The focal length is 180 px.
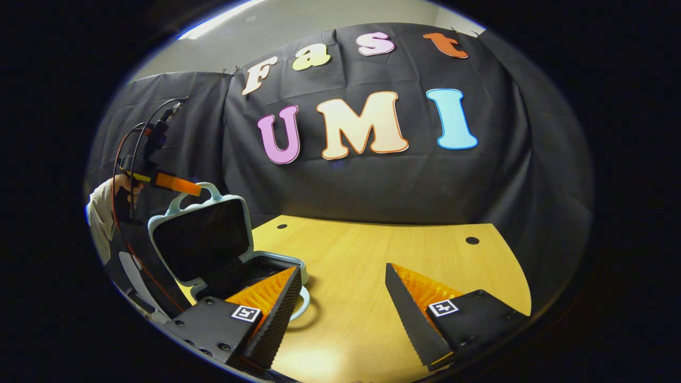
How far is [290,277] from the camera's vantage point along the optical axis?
12.4cm

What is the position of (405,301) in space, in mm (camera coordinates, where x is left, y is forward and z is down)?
(-44, 88, 80)

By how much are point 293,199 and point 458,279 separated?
0.834m

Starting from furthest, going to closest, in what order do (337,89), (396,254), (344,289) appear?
1. (337,89)
2. (396,254)
3. (344,289)

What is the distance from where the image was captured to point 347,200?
78.2cm

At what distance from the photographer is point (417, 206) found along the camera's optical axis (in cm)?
67.6

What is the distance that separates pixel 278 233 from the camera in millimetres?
742

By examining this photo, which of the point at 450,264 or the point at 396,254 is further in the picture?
the point at 396,254

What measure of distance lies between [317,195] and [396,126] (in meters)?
0.509

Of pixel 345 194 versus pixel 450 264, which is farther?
pixel 345 194

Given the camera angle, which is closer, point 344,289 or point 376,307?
point 376,307

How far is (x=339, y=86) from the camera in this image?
0.647 m

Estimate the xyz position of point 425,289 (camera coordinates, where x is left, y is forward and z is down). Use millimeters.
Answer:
(-60, 92, 75)

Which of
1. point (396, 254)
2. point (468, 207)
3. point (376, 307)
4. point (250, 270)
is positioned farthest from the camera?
point (468, 207)

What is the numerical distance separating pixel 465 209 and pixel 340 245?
56.6 centimetres

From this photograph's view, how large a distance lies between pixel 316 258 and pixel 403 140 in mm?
611

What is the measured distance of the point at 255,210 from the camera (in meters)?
1.017

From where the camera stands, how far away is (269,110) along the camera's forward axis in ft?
2.594

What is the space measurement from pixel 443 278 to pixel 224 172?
1.357 m

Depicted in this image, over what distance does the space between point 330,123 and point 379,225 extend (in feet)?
1.862

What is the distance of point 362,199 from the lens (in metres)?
0.755

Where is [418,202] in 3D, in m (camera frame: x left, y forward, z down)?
(-0.333, 0.670, 0.031)

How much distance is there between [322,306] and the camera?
33.5 centimetres
